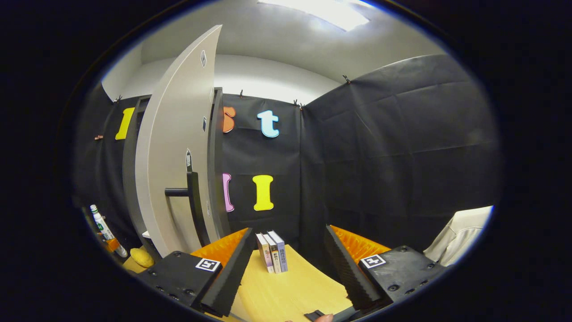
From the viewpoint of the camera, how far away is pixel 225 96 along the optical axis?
0.93 meters

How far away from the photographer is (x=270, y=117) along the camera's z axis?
1100mm

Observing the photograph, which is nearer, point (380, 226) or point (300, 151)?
point (380, 226)

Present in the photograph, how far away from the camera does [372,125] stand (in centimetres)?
65.4

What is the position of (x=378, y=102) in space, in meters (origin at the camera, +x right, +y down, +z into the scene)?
(0.499, -0.391, 0.604)

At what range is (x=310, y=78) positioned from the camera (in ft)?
5.00

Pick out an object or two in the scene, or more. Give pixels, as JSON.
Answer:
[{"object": "open door", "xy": [177, 148]}, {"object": "wooden table", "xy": [286, 290]}, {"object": "bottle", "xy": [102, 226]}, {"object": "pale sleeve", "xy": [461, 235]}]

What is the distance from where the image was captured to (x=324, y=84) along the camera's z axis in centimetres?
164.6

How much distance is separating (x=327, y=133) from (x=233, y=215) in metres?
0.92

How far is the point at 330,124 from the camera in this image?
0.93 meters

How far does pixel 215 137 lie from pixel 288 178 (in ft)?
2.54

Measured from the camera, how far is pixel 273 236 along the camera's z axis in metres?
0.60

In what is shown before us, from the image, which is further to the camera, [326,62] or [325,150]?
[326,62]

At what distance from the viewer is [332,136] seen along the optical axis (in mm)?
916

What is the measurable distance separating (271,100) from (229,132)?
50.1 centimetres

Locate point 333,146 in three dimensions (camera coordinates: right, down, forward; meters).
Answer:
(0.300, -0.138, 0.904)

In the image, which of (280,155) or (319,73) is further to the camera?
(319,73)

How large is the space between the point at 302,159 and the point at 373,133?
641 mm
